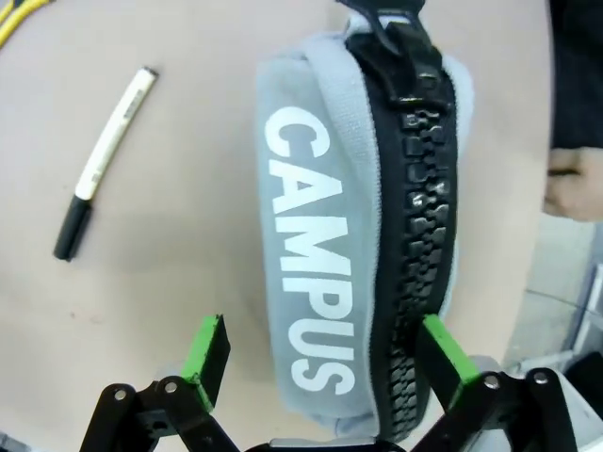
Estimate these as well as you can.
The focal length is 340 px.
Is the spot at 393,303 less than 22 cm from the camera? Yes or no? Yes.
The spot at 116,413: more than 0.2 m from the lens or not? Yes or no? No.
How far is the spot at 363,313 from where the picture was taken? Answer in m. It's roughly 0.119 m from the lens.
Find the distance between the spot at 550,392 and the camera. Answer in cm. Maybe 7.2 cm.
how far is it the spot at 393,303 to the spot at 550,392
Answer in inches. My estimate is 2.5 in.
